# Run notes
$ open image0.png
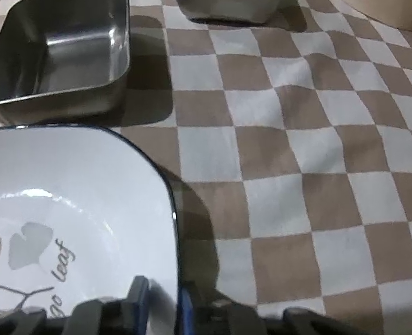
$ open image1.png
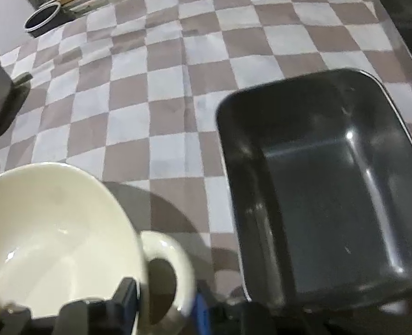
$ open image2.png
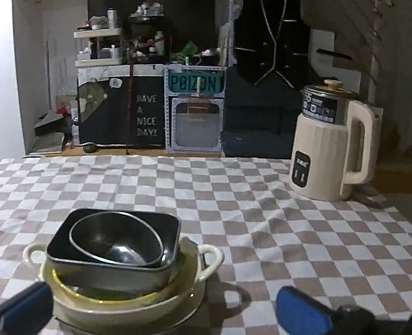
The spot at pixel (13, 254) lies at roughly 445 mm from the camera.
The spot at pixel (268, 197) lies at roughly 662 mm from the camera.
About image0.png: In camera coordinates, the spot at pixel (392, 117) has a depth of 257 mm.
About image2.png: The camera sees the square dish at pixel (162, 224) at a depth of 373 mm.
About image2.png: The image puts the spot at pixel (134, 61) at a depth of 2197 mm.
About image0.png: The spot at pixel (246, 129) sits 235 mm from the camera.
